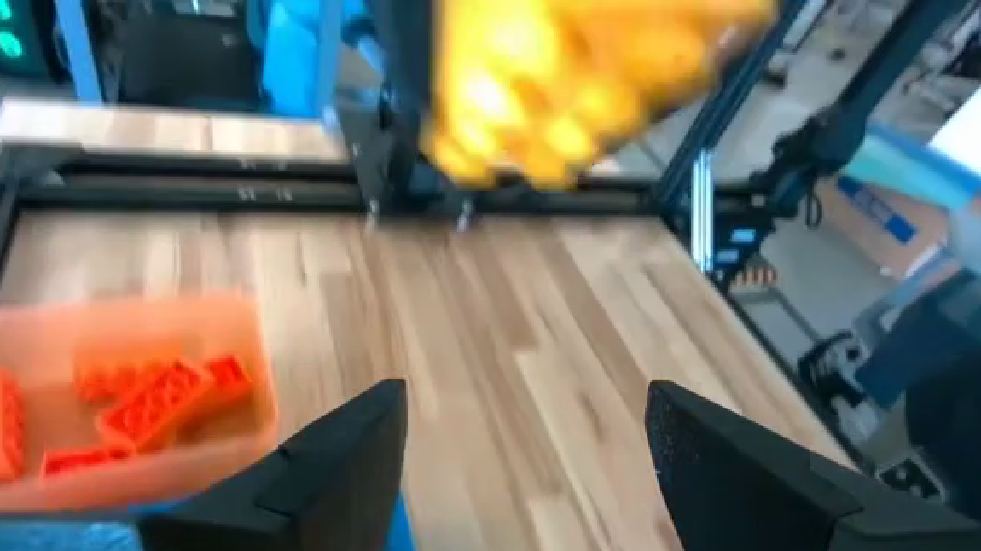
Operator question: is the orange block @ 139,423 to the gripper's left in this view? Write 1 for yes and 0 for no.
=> 1
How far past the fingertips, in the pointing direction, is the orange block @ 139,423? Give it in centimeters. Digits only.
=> 20.8
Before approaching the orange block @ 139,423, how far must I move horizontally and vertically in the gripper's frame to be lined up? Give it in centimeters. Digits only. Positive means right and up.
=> (-23.4, -13.2)
